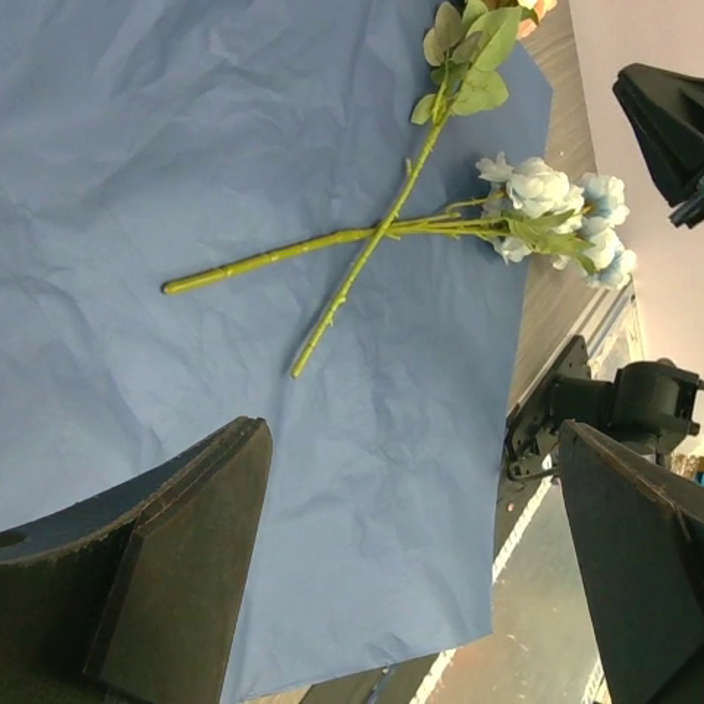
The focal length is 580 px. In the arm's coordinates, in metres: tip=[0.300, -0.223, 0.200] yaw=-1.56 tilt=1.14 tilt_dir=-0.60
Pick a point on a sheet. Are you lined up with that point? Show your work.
Sheet: pixel (145, 143)
Where the gripper would land, going straight down: (100, 386)
Offset right in the picture ~ 0.022 m
Offset up in the picture ~ 0.116 m
Picture right, in the arm's axes = (cos(yaw), sin(yaw)) = (cos(-1.56), sin(-1.56)) = (0.011, -1.000)
Picture up, in the arm's axes = (-sin(yaw), cos(yaw)) = (1.000, 0.011)
Move = offset right * picture right + offset up * picture up = 0.022 * (0.011, -1.000) + 0.116 * (1.000, 0.011) = (0.116, -0.021) m
Goal = tip + move = (0.300, -0.223) + (0.116, -0.021) = (0.416, -0.244) m
Length of the move = sqrt(0.116**2 + (-0.021)**2) = 0.118 m
Lined up (within 0.02 m)? 0.118 >= 0.02, so no
